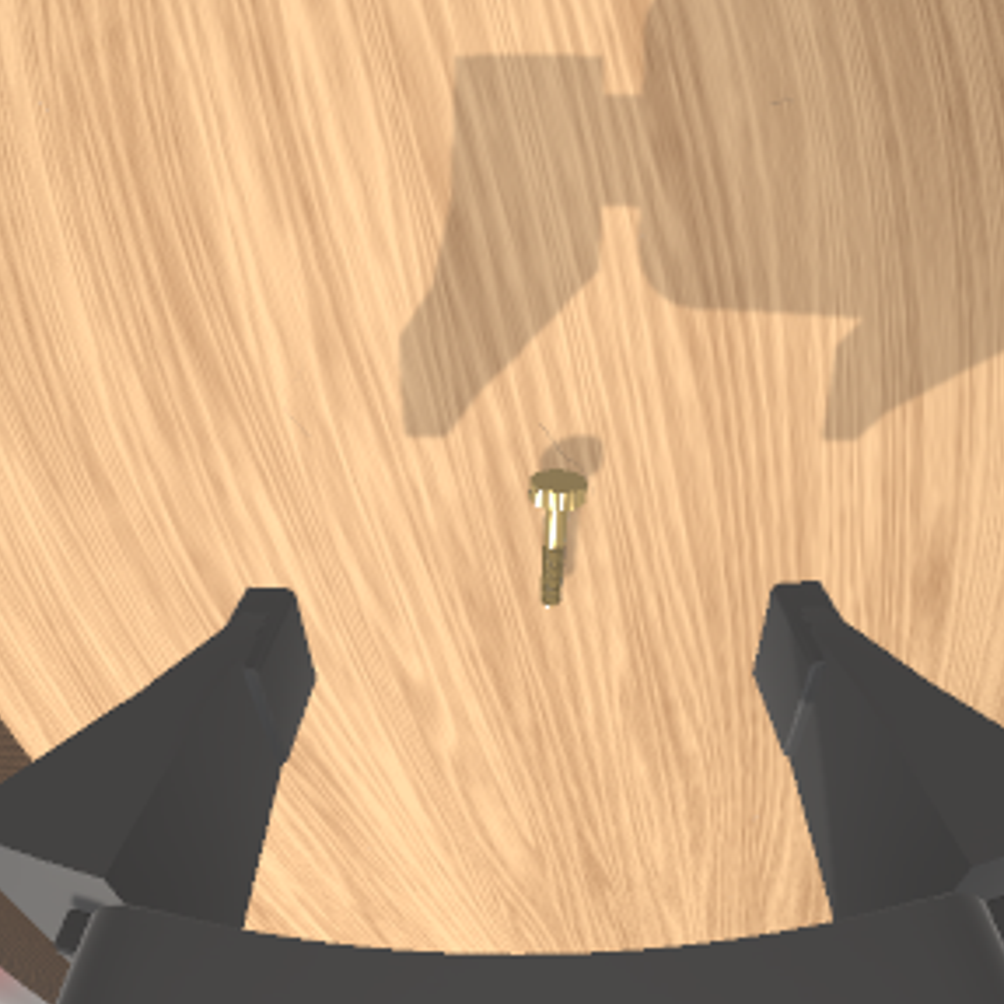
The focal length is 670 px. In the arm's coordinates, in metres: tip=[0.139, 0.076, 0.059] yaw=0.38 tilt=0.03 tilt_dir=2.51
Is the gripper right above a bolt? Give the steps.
Bolt: at (554, 498)
Going straight down, the gripper lands at: (535, 515)
Gap right in the picture ~ 0.004 m
Gap up in the picture ~ 0.010 m
Picture right, in the arm's axes = (cos(yaw), sin(yaw)) = (cos(0.38), sin(0.38)) = (0.929, 0.371)
Picture up, in the arm's axes = (-sin(yaw), cos(yaw)) = (-0.371, 0.929)
Move = gap right * picture right + gap up * picture up = 0.004 * (0.929, 0.371) + 0.010 * (-0.371, 0.929) = (0.000, 0.011) m
Target = tip + move = (0.139, 0.076) + (0.000, 0.011) = (0.139, 0.087) m
Distance to move = sqrt(0.000**2 + 0.011**2) = 0.011 m
Lined up (within 0.02 m)? 0.011 < 0.02, so yes
